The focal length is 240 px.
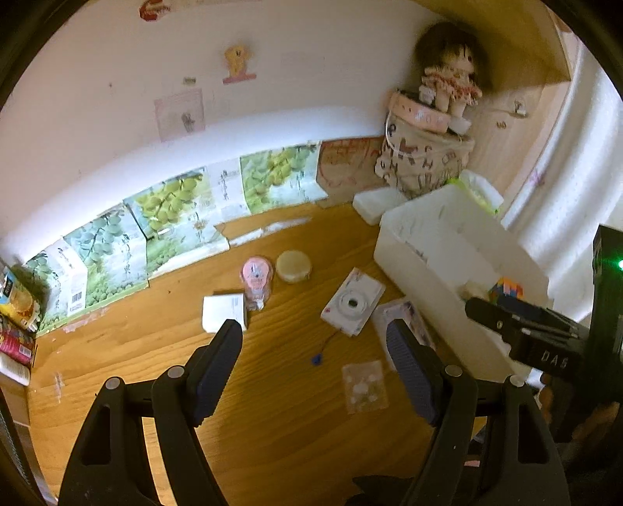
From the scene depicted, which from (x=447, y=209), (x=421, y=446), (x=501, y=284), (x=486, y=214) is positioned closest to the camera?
(x=421, y=446)

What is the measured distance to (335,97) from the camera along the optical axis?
35.2cm

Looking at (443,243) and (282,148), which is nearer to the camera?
(282,148)

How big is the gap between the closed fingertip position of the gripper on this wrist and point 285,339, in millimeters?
180

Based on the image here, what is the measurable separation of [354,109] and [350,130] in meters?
0.045

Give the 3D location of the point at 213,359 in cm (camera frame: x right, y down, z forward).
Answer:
(-3.7, 3.7, 7.9)

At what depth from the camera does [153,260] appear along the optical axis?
0.346 m

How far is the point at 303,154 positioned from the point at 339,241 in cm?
17.7

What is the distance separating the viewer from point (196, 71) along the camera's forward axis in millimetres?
218

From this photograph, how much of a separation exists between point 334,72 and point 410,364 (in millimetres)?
424

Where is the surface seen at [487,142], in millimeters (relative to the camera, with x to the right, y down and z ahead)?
(402, -270, 387)

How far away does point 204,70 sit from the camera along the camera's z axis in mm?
223

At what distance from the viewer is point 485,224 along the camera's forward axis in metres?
0.377

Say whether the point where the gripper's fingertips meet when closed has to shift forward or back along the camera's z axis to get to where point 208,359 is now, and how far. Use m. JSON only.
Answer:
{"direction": "back", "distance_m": 0.052}

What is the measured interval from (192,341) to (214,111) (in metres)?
0.326

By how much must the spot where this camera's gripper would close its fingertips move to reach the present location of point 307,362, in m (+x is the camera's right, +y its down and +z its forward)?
(-0.005, 0.092, 0.148)

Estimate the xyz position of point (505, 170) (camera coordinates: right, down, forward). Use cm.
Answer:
(43.6, -20.2, 38.0)

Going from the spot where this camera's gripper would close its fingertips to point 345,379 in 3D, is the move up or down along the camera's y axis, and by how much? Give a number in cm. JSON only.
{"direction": "down", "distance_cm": 11.2}

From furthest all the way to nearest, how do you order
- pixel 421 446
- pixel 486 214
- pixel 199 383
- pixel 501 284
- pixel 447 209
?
pixel 447 209 → pixel 486 214 → pixel 501 284 → pixel 421 446 → pixel 199 383

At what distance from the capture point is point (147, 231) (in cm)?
36.5

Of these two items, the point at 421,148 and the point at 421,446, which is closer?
the point at 421,446

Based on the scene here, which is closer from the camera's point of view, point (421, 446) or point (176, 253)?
point (421, 446)

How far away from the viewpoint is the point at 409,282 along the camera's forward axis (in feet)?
1.043

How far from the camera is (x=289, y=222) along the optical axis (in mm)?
421

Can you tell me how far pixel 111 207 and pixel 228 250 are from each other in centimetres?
22.6

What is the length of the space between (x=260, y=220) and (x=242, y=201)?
62mm

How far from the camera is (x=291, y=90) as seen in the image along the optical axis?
1.018 ft
